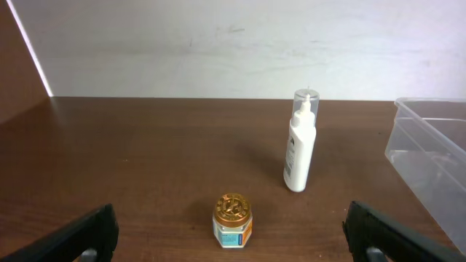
### What's the minimum gripper opening that fits around the small gold-lidded jar in millimeters? Tell me briefly.
Somewhere near 42 mm.

### What's the minimum gripper opening that fits around the white squeeze bottle in millimeters? Tell me briefly.
Somewhere near 32 mm.

### The small gold-lidded jar or the white squeeze bottle, which one's closer? Answer in a sentence.
That would be the small gold-lidded jar.

### Okay, and how long is the small gold-lidded jar in millimeters? Tell me briefly.
59 mm.

### need distance the small gold-lidded jar at pixel (231,217) to the white squeeze bottle at pixel (301,139)
Give it in millimeters. Tell me briefly.
About 128 mm, straight-line.

